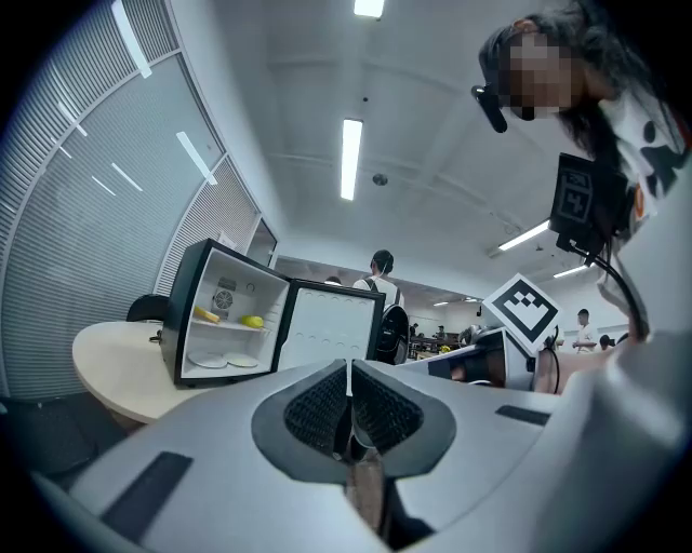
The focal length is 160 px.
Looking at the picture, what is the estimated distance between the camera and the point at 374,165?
255.2cm

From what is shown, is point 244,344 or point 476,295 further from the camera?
point 476,295

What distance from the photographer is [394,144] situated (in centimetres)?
211.7

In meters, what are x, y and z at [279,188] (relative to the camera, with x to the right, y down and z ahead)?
(-1.204, -1.575, 2.569)

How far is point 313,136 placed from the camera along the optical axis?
209.2 centimetres

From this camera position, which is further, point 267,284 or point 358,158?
point 358,158

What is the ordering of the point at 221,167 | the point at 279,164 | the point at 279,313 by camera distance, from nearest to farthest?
the point at 279,313, the point at 221,167, the point at 279,164

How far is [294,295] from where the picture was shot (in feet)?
2.300

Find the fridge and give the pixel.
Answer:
(185, 318)

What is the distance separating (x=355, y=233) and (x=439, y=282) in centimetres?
216.2

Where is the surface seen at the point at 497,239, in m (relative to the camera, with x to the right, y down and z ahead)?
(3.894, -0.979, 3.288)

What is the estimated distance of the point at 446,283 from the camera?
3373 millimetres

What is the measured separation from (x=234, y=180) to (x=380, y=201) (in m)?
2.663

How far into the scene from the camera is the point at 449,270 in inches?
135.59

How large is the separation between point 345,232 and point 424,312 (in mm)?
3253

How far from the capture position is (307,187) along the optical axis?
3058 mm

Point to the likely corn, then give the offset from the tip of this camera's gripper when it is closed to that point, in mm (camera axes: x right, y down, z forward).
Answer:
(252,320), offset (-413, 132, 518)

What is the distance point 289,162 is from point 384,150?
5.507 ft

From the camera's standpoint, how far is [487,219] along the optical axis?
2.876m
